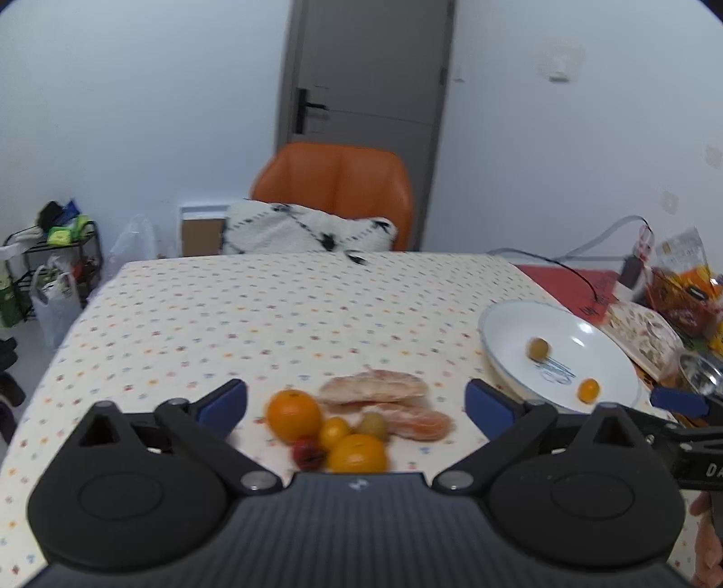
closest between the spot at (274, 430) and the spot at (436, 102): The spot at (274, 430)
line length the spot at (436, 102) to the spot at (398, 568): 2.01 m
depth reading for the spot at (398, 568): 0.04 m
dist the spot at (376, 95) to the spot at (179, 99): 1.02 m
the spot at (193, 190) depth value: 1.53 m
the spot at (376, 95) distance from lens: 1.53 m
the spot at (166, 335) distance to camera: 0.33 m
